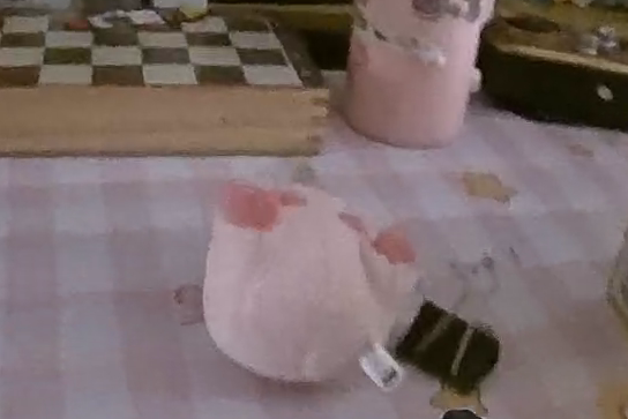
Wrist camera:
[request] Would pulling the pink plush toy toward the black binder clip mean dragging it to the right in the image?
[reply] yes
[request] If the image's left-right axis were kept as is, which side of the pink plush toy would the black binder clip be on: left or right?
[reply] right
